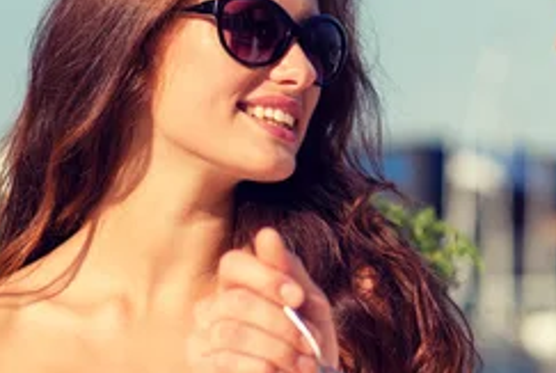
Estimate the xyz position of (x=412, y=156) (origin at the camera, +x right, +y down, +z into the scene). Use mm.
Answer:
(2418, -533, 37199)

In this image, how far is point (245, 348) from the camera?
2.44 m

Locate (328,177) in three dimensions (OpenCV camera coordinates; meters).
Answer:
(0.11, -0.02, 4.42)

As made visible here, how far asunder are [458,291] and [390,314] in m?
1.29

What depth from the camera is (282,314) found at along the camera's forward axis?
2441 millimetres

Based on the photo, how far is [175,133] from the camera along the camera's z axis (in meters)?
4.05

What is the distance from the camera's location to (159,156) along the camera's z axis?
414 cm

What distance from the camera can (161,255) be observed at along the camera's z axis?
411cm

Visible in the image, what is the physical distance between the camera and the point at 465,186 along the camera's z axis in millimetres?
41349

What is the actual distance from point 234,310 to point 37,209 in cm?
195

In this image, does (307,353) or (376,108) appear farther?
(376,108)

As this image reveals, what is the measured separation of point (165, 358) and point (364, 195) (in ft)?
2.05

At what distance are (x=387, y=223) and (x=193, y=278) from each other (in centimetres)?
50

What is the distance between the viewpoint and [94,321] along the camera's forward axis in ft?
13.2

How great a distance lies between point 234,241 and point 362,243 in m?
0.28

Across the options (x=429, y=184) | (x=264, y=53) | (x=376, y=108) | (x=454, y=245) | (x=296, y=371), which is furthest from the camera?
(x=429, y=184)

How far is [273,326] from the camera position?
2.43m

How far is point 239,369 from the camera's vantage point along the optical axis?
2.45m

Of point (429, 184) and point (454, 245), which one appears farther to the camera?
point (429, 184)

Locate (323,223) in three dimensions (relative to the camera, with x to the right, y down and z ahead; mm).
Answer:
(94, 76, 4293)

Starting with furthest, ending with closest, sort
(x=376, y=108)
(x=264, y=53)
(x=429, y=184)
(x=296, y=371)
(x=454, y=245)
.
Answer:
(x=429, y=184), (x=454, y=245), (x=376, y=108), (x=264, y=53), (x=296, y=371)

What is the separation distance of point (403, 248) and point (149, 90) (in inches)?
24.8

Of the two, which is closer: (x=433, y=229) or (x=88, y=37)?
(x=88, y=37)
